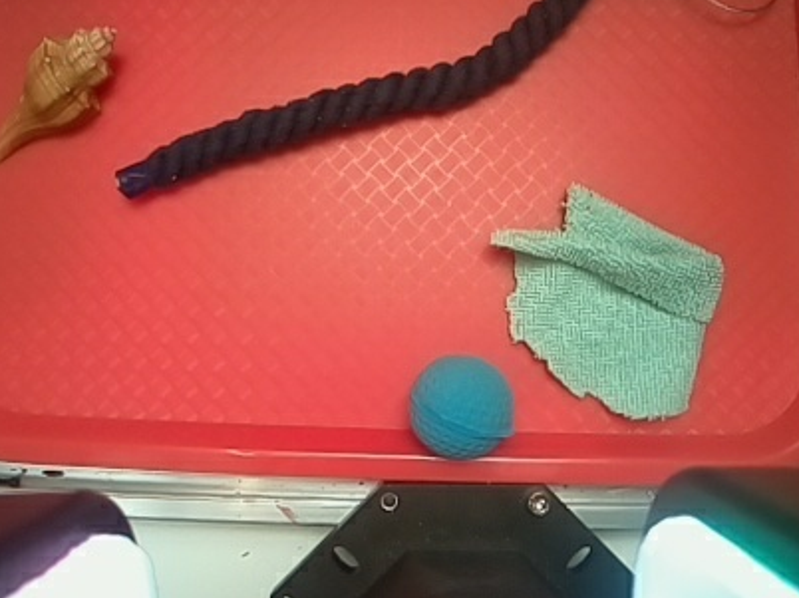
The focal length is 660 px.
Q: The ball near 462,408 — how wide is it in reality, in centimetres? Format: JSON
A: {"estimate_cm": 4.0}
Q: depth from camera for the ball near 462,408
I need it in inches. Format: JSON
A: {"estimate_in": 9.7}
